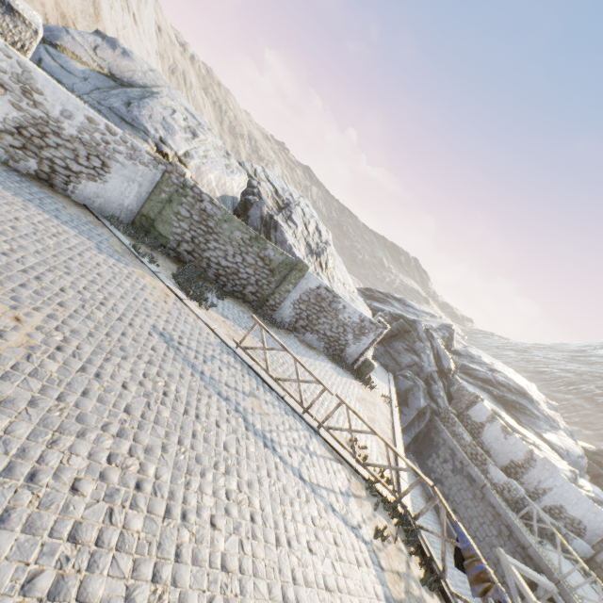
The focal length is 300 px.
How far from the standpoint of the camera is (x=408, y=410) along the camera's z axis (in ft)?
71.3

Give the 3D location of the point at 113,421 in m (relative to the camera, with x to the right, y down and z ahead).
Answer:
(-3.04, 1.94, 4.87)

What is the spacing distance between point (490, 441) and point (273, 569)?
1958cm

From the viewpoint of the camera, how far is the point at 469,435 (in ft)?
66.9

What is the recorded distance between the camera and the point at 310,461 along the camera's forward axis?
754 cm

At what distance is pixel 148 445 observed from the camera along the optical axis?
4.95 m

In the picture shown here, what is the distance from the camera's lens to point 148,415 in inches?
213

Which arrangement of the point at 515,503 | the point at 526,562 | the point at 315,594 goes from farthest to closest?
the point at 515,503, the point at 526,562, the point at 315,594

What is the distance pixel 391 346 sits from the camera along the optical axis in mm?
25406

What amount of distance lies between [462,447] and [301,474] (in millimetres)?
16989

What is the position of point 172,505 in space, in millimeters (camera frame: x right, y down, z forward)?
(-1888, 2994, 4426)

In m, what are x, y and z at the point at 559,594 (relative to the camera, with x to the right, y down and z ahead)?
(10.36, 11.80, 12.12)

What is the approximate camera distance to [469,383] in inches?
1142

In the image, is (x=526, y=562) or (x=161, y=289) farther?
(x=526, y=562)

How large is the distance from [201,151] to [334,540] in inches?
596

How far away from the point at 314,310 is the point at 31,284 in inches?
426

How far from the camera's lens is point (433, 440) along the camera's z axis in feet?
68.7

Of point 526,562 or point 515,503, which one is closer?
point 526,562

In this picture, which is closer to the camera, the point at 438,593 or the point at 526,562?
the point at 438,593

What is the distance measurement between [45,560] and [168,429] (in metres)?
2.38

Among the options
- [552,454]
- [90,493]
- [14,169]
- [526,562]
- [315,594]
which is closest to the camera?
[90,493]

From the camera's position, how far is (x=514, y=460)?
1736cm

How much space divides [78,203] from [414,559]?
14.8 meters
